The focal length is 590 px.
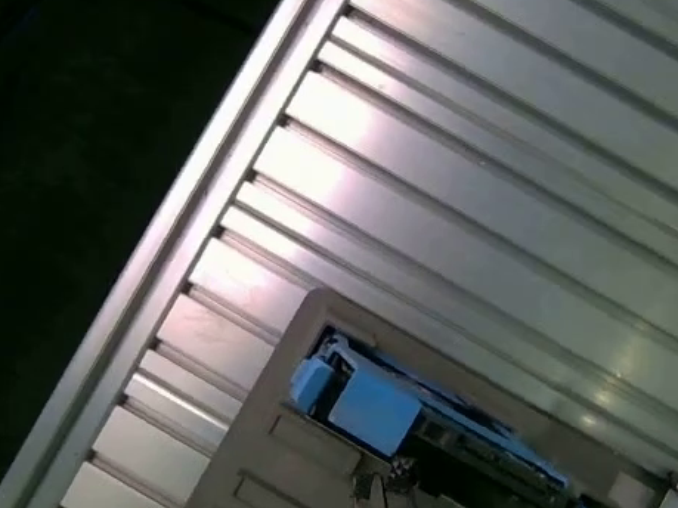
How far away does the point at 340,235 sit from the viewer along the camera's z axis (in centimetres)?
36.0

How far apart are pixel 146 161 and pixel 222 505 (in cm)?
94.5

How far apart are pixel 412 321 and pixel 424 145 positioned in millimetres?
108

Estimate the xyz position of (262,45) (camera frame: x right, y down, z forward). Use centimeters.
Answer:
(-4.7, -12.9, 36.5)

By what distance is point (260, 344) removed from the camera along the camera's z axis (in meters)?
0.356

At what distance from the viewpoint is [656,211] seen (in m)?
0.355

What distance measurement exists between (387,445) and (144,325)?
0.696ft

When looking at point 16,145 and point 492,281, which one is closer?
point 492,281

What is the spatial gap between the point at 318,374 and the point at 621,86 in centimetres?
28.4

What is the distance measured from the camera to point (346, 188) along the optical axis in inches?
14.20

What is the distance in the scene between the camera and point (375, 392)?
0.199 meters

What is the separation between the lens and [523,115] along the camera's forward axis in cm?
36.0

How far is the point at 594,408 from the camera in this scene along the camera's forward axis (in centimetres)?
35.2

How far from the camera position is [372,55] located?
1.197 feet

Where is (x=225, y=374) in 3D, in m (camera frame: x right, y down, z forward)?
(-0.069, 0.074, 0.356)

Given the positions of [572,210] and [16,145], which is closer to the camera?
[572,210]

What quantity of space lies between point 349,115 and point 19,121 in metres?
1.059

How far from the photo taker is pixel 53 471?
35.4 cm

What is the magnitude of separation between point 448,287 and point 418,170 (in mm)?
74

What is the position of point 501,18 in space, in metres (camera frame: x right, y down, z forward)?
(0.101, -0.146, 0.363)

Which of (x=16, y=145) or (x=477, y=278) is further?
(x=16, y=145)
